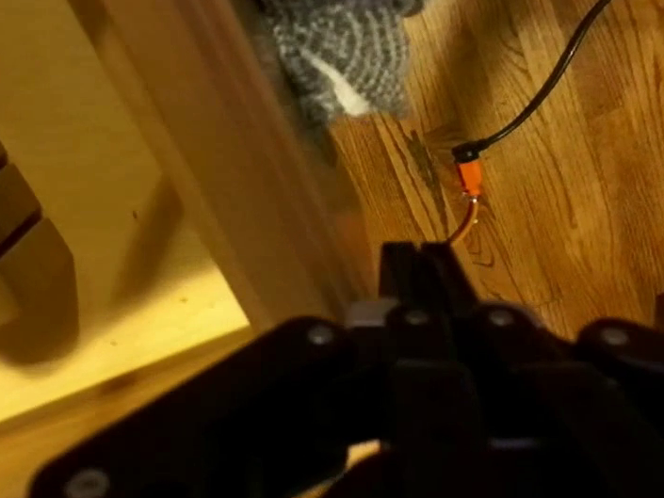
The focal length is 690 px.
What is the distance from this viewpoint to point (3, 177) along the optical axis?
235 millimetres

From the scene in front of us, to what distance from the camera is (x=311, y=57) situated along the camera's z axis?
18.2cm

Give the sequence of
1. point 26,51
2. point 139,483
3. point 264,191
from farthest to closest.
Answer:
point 26,51 > point 264,191 > point 139,483

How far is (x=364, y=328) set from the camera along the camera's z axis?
0.135 meters

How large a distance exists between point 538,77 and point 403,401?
0.993 meters

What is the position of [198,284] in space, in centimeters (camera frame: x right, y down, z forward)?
(-5.2, 1.4, 26.6)

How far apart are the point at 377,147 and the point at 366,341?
930 millimetres

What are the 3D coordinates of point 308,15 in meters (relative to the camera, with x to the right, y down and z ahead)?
(-0.006, -0.061, 0.178)

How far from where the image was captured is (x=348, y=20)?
7.06 inches

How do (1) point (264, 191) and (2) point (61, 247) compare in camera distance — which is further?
(2) point (61, 247)

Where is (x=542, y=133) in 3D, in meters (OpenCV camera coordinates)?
(0.311, -0.173, 1.045)

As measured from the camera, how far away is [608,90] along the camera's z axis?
102.2cm

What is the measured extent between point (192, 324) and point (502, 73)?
839 mm

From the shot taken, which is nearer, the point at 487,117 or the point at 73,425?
the point at 73,425

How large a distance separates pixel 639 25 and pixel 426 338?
3.310 feet

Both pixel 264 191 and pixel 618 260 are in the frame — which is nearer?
pixel 264 191

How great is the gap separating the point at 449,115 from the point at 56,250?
84.7cm

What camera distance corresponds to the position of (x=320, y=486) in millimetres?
121

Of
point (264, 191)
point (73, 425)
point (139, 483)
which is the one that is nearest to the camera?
point (139, 483)

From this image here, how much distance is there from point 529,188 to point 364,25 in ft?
3.112

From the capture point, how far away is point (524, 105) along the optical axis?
102.6cm

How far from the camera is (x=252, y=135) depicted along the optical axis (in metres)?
0.142

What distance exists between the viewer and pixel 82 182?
247mm
